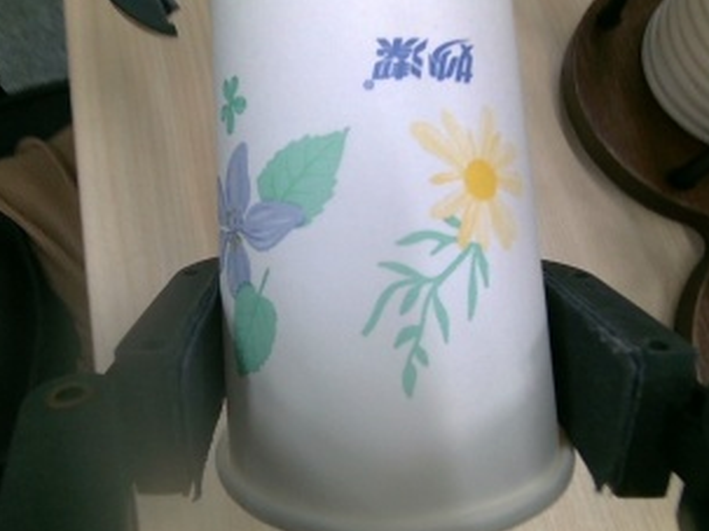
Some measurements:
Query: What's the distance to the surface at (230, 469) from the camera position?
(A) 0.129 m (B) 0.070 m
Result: (B) 0.070 m
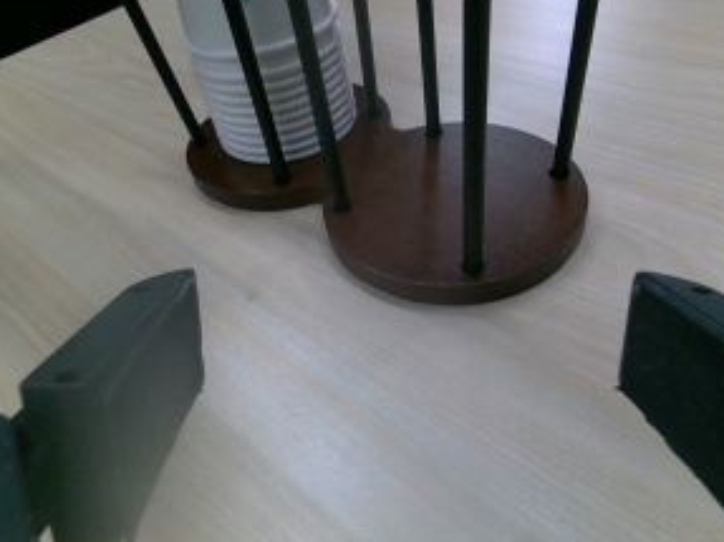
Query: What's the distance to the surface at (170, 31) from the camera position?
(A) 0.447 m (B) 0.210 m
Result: (A) 0.447 m
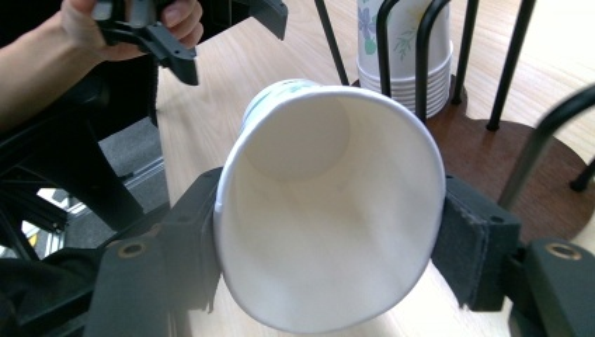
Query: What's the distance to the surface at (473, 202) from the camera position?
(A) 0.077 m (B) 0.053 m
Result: (A) 0.077 m
